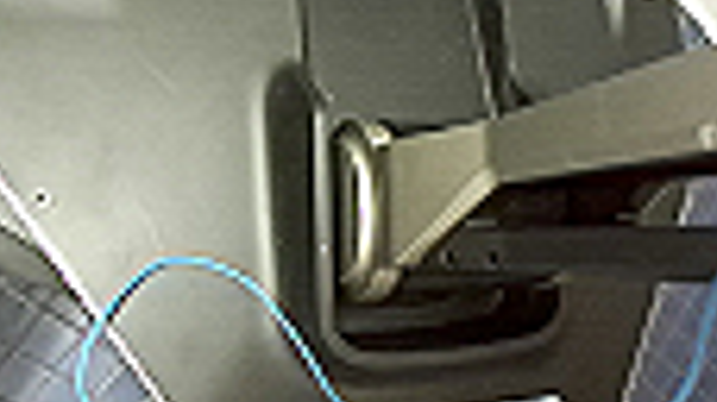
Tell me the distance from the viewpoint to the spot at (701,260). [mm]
186 mm
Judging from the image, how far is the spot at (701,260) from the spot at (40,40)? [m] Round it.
0.40 m
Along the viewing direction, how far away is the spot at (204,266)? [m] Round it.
0.38 m
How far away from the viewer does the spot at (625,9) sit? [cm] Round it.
57 cm
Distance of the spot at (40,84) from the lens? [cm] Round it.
37 cm
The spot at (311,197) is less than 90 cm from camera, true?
yes
